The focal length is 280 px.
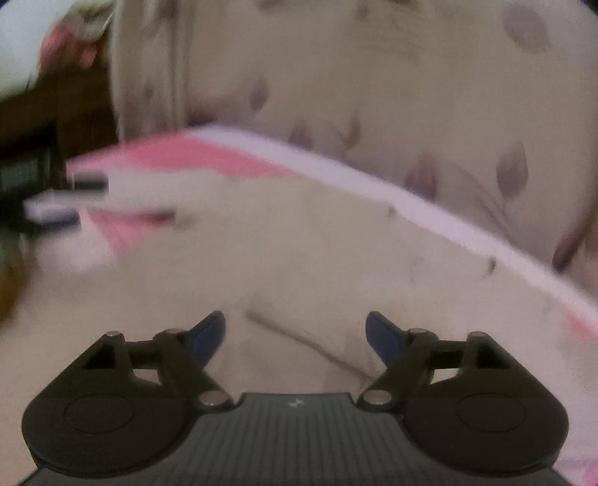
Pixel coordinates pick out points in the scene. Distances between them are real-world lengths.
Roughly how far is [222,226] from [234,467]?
0.916ft

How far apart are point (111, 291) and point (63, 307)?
50 millimetres

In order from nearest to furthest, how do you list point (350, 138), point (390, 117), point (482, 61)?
point (482, 61), point (390, 117), point (350, 138)

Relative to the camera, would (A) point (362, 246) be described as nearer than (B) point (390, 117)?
Yes

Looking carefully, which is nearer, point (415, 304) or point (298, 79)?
point (415, 304)

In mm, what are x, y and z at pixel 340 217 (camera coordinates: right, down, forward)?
(52, -37, 339)

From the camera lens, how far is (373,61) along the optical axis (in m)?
0.364

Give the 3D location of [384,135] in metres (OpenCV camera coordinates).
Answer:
(0.139, -0.183, 0.417)

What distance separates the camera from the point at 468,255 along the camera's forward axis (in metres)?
0.316

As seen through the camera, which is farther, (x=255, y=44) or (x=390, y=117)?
(x=255, y=44)

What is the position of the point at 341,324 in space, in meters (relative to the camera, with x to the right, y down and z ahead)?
(0.032, 0.057, 0.201)

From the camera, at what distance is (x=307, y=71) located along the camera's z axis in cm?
45.0

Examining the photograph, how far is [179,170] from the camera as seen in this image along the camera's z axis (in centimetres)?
41.9

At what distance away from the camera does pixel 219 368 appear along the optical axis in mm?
162

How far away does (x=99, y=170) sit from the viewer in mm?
410

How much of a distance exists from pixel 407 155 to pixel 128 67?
3.182 feet

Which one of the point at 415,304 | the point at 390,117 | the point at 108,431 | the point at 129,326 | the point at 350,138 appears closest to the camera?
the point at 108,431

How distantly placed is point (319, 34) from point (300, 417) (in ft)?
1.776

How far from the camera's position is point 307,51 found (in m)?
0.428

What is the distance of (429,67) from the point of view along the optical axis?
318 mm

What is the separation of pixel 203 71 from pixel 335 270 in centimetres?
59.5

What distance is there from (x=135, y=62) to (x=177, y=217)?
86.7 centimetres

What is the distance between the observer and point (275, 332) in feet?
0.620
